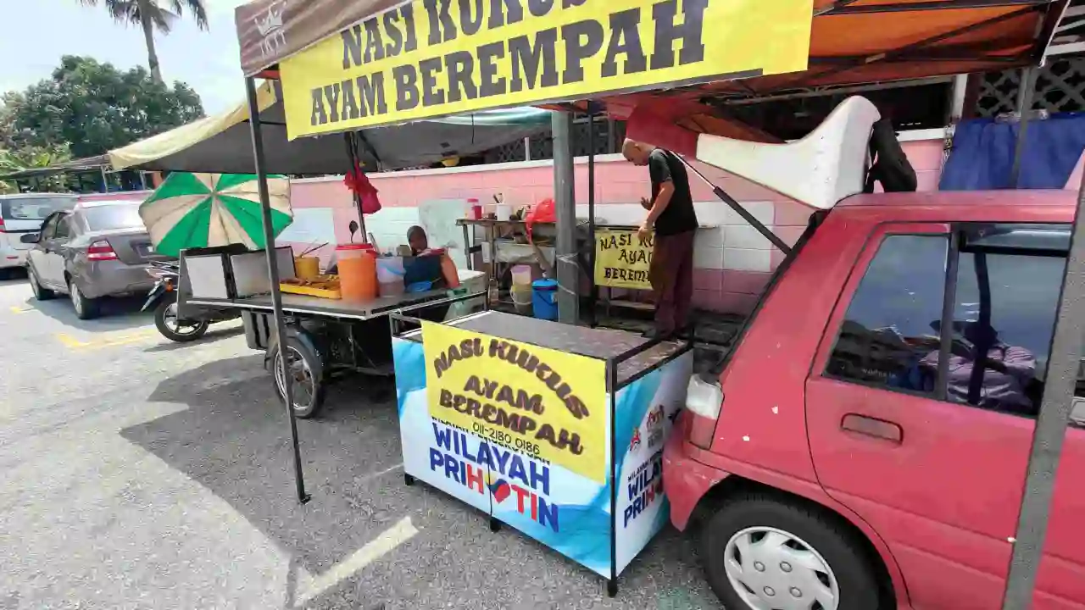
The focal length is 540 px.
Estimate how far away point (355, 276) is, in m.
4.137
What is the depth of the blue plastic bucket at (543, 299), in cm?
527.7
